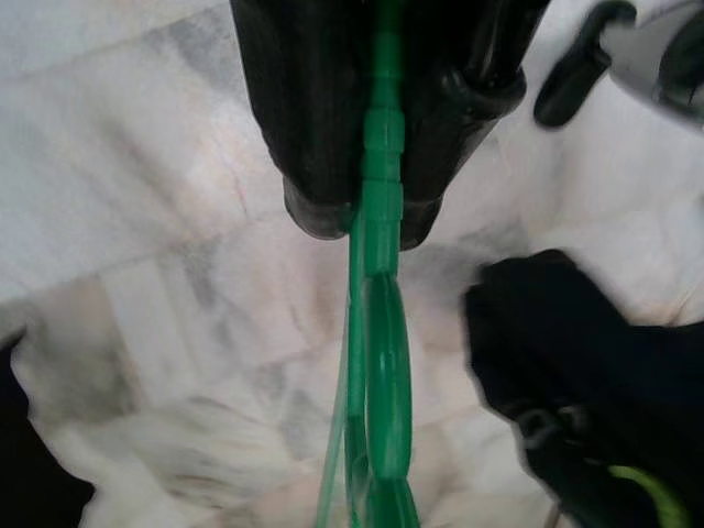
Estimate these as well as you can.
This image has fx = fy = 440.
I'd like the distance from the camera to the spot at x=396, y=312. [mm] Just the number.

62

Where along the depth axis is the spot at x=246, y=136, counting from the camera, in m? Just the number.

0.676

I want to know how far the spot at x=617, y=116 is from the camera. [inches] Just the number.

26.8

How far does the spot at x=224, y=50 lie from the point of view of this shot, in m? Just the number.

0.630

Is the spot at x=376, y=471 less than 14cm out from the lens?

yes

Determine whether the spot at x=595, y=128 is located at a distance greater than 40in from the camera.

no

